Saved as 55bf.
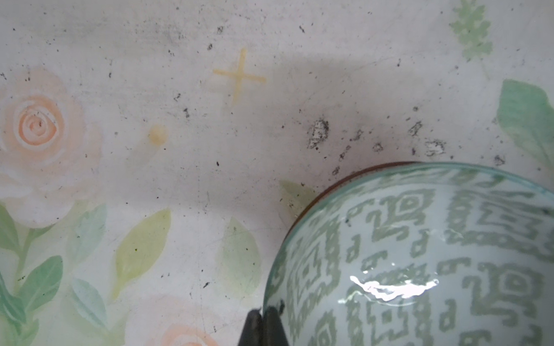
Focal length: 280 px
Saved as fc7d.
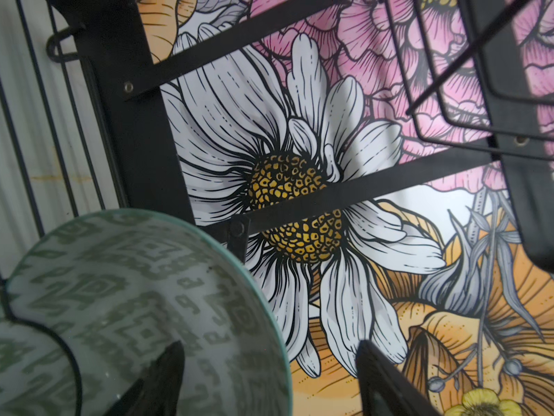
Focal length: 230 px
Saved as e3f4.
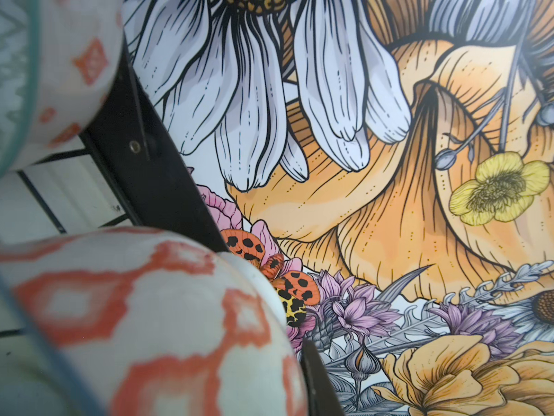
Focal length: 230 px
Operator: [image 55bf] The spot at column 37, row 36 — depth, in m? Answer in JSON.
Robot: {"estimate_m": 0.176}
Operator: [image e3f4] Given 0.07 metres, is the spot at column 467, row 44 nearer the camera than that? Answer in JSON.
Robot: {"estimate": false}
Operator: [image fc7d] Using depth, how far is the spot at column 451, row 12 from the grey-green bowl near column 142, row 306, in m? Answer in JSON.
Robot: {"estimate_m": 0.288}
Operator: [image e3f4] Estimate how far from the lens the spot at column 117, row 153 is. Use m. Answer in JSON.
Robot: {"estimate_m": 0.125}
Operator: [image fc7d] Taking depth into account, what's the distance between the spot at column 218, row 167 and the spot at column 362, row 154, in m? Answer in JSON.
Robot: {"estimate_m": 0.132}
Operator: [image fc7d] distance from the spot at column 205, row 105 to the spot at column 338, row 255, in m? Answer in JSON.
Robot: {"estimate_m": 0.179}
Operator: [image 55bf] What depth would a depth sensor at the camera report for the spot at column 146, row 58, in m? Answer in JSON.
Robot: {"estimate_m": 0.176}
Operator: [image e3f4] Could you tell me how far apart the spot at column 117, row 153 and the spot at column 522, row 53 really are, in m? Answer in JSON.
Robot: {"estimate_m": 0.246}
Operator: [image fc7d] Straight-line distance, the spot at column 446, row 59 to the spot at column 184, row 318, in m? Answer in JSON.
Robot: {"estimate_m": 0.256}
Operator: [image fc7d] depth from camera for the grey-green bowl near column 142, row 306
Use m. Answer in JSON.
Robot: {"estimate_m": 0.125}
